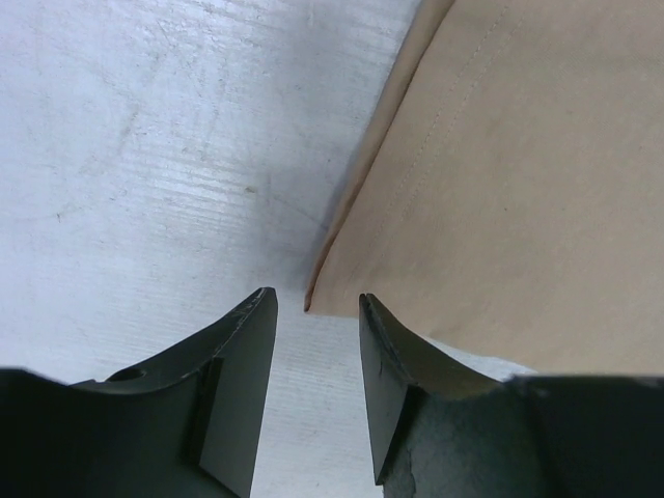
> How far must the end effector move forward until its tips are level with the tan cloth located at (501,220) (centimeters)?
3.6 cm forward.
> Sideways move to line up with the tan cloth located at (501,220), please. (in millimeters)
It comes to 75 mm right.
